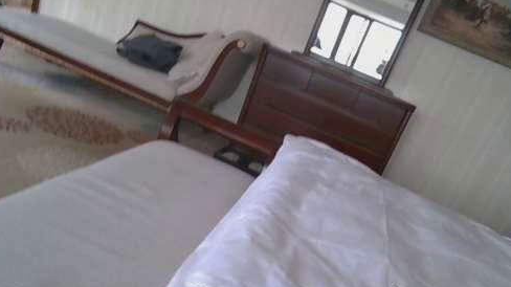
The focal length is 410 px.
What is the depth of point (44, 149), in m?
2.10
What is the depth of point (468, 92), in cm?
320.3
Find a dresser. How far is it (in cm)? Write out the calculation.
Position in the image: (298, 95)
Edges: (251, 85), (400, 135)
Apparent span = sqrt((400 - 251)^2 + (135 - 85)^2) = 157 px
Actual span ≈ 113.0 cm
Depth = focal length * actual span / apparent span = 410 * 113.0 / 157 = 295.1 cm
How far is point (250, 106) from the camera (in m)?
3.06
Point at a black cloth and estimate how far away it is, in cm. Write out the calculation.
Position in the image: (145, 50)
Edges: (122, 41), (177, 61)
Apparent span = sqrt((177 - 122)^2 + (61 - 41)^2) = 59 px
Actual span ≈ 41.9 cm
Depth = focal length * actual span / apparent span = 410 * 41.9 / 59 = 291.2 cm
